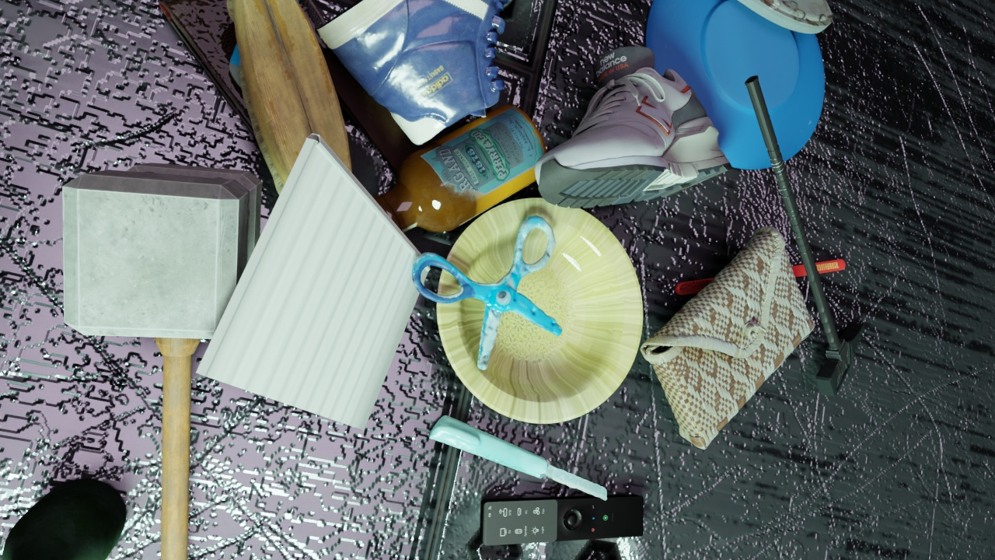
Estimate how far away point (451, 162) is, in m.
0.534
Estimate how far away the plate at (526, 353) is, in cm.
60.1
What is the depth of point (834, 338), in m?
0.647
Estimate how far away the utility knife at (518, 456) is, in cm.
59.1
